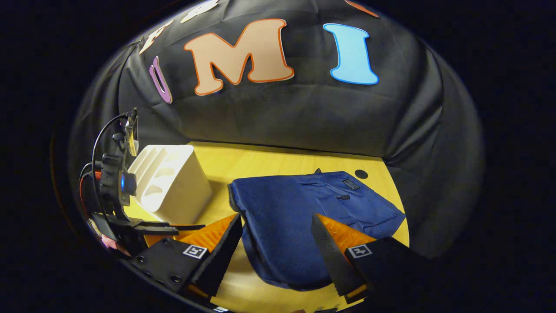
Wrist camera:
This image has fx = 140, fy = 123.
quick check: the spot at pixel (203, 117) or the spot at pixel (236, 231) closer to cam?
The spot at pixel (236, 231)
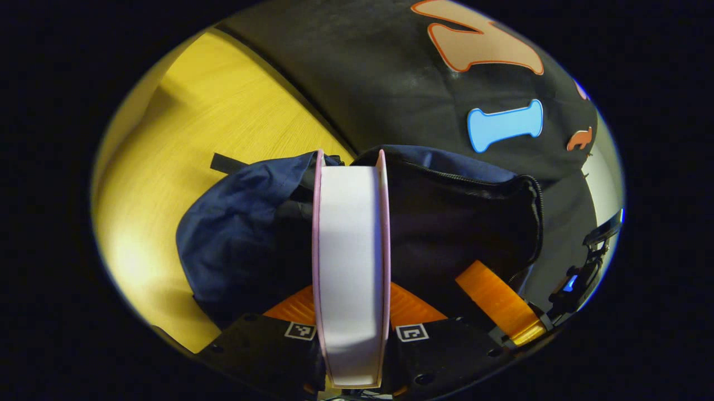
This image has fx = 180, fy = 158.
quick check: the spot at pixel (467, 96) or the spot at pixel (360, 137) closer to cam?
The spot at pixel (467, 96)
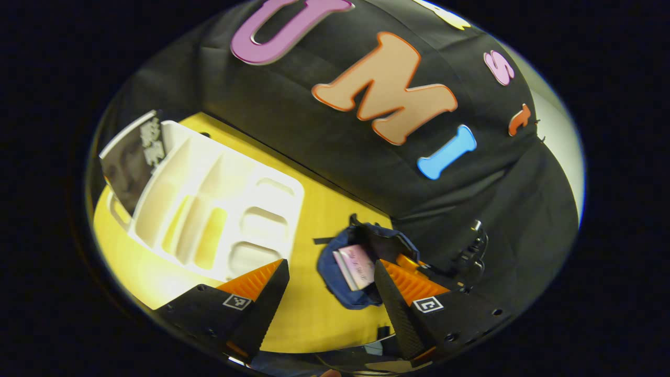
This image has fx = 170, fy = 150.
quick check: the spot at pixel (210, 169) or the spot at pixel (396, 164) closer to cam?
The spot at pixel (210, 169)
